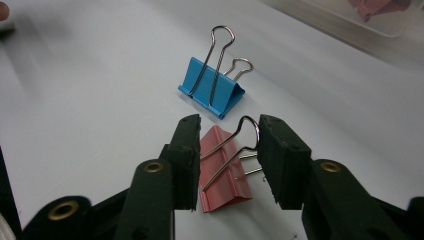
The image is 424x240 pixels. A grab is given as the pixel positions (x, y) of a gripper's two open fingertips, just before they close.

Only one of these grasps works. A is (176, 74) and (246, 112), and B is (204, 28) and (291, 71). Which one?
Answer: A

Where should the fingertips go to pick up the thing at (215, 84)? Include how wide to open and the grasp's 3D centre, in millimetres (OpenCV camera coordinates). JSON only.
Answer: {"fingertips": [[179, 72], [247, 109]], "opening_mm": 63, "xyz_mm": [-1, -22, 157]}

